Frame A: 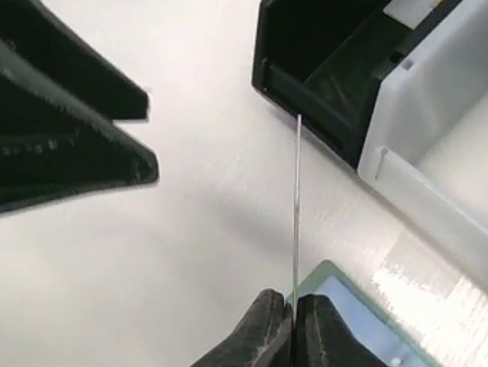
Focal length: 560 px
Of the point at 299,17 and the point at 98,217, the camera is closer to the point at 299,17.
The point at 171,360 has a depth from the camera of 0.376m.
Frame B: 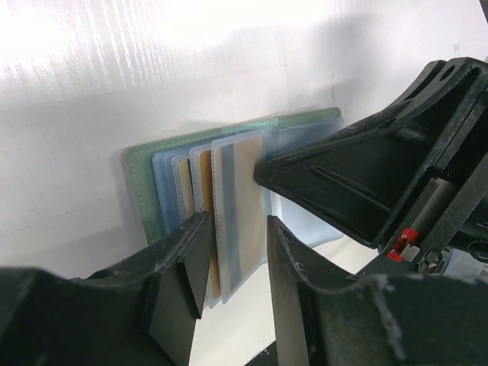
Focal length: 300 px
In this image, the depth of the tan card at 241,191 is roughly 0.186m.
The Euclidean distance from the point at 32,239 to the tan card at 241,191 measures 0.109m.
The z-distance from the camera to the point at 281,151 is 0.206m.
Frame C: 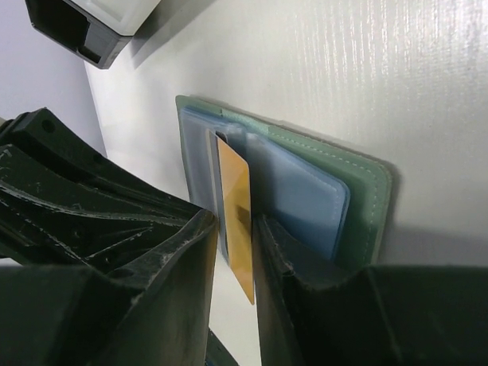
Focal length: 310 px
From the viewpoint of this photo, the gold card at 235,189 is 0.154m away.
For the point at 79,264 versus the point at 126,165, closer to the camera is the point at 79,264.
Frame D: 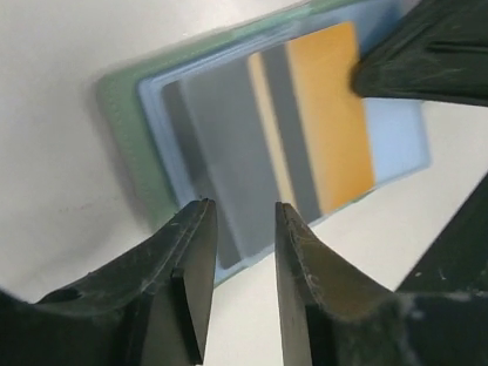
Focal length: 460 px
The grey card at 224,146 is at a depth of 0.186m.
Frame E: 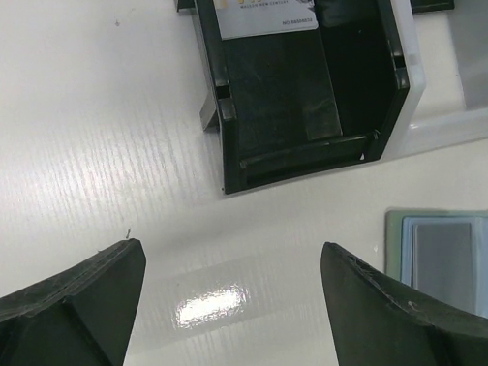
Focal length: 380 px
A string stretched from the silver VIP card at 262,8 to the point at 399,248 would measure 0.219m.
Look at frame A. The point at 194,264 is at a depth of 0.403m.
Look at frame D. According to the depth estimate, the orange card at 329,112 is 0.207m from the camera.
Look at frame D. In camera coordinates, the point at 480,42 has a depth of 0.180m.
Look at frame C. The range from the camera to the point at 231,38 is 0.151m.
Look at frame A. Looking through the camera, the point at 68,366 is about 0.414m away.
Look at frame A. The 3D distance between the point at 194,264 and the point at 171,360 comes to 0.068m.
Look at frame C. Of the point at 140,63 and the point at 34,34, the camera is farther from the point at 34,34.
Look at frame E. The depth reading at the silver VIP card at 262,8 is 0.296m.
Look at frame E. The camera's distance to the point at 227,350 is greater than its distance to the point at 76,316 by 0.190m.
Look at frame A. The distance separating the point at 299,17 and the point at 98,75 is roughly 0.166m.
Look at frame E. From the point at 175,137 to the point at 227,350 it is 0.163m.
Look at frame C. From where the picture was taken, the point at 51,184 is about 0.163m away.
